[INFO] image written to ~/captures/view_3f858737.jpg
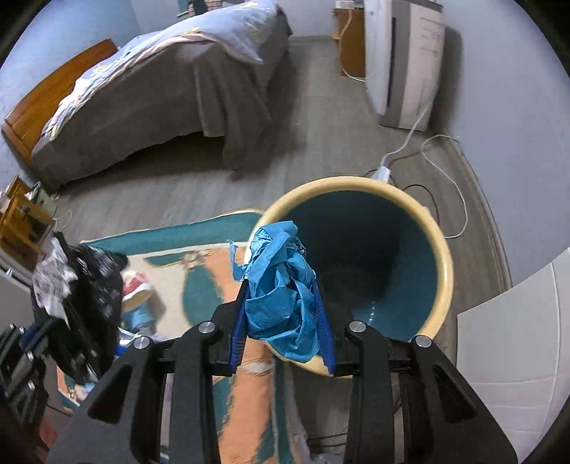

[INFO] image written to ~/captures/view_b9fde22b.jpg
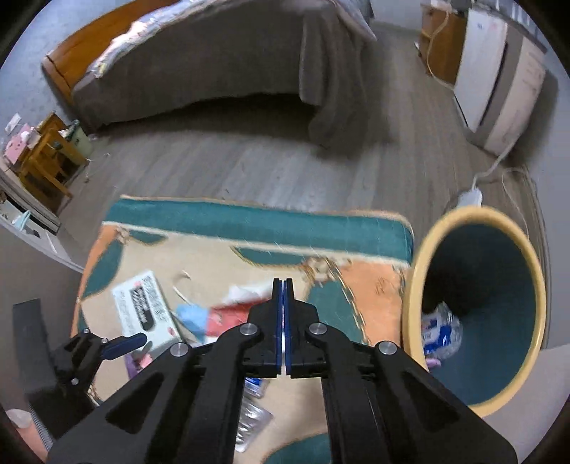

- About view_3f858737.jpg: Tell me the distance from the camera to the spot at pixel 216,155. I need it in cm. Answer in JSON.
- {"answer_cm": 81.1}
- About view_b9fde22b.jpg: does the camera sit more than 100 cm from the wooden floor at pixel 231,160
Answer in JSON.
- {"answer": false}
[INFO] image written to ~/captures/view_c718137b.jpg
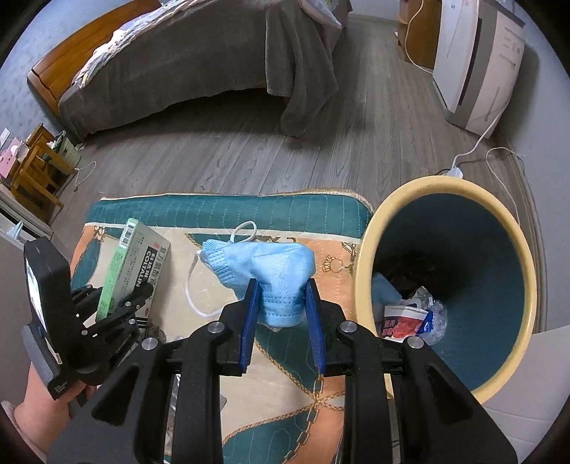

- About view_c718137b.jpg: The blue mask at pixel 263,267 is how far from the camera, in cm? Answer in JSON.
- {"answer_cm": 12.3}
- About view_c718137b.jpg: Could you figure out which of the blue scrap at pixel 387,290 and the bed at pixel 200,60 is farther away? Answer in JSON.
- {"answer": "bed"}
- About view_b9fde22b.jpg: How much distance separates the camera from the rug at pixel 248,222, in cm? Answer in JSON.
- {"answer_cm": 26.3}
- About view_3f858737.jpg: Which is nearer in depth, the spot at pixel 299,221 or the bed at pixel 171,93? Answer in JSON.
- {"answer": "spot at pixel 299,221"}
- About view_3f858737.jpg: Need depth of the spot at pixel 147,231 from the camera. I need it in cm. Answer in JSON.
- {"answer_cm": 34.8}
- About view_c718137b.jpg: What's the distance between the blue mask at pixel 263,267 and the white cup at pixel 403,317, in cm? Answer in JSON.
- {"answer_cm": 29.9}
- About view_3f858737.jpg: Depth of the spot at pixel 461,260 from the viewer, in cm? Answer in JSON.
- {"answer_cm": 45.0}
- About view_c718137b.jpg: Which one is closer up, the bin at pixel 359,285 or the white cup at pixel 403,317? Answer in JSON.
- {"answer": "bin"}
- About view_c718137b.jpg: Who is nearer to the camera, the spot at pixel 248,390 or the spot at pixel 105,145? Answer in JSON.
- {"answer": "spot at pixel 248,390"}
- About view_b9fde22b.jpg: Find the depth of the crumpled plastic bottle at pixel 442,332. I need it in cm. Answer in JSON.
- {"answer_cm": 29.8}
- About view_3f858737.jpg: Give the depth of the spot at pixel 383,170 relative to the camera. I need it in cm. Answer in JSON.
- {"answer_cm": 55.8}
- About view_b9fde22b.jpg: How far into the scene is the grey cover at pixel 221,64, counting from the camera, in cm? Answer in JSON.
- {"answer_cm": 52.5}
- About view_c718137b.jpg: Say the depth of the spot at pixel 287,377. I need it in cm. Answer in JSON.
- {"answer_cm": 17.0}
